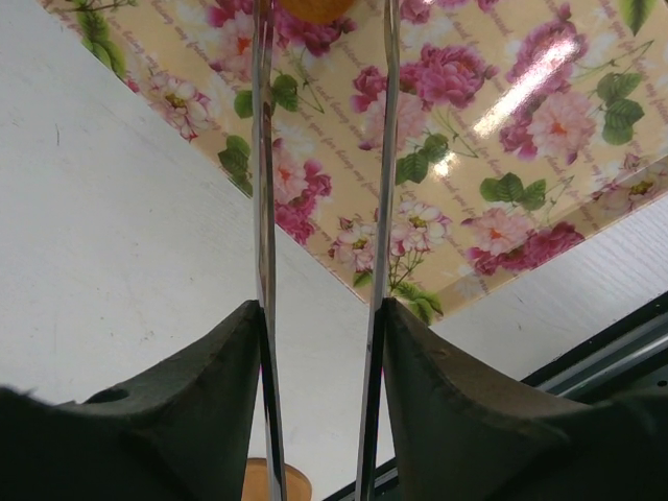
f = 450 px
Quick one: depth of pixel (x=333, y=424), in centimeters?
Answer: Roughly 38.2 centimeters.
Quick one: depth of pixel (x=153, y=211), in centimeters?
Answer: Roughly 28.3 centimeters.
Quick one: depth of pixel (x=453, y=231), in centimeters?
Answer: Roughly 26.4 centimeters.
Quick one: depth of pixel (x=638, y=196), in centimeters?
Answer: Roughly 23.1 centimeters.
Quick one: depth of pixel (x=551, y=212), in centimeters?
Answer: Roughly 25.2 centimeters.
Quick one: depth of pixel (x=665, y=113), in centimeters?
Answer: Roughly 21.8 centimeters.
